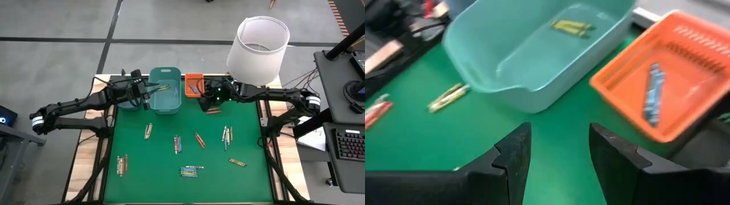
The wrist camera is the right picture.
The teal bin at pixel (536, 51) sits 0.369 m from the camera.
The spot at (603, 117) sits 0.275 m from the camera.
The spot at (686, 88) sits 0.253 m from the camera.
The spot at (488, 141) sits 0.319 m from the camera.
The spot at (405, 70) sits 0.494 m from the camera.
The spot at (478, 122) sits 0.342 m from the camera.
